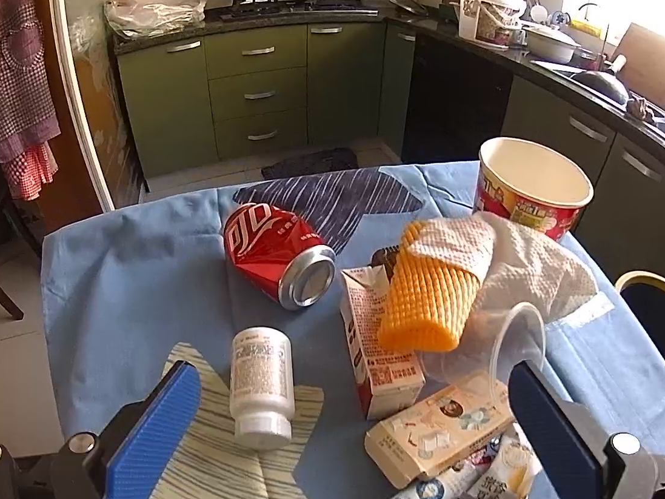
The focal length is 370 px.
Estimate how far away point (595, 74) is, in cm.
87.0
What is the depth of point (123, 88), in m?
1.288
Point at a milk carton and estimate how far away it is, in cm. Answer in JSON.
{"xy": [379, 350], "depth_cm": 25.5}
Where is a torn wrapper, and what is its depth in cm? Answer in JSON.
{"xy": [503, 489], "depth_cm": 19.7}
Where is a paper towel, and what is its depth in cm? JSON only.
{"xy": [515, 259], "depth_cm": 28.4}
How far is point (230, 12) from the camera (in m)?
1.487
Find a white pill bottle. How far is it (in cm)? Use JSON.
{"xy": [262, 386], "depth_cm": 23.4}
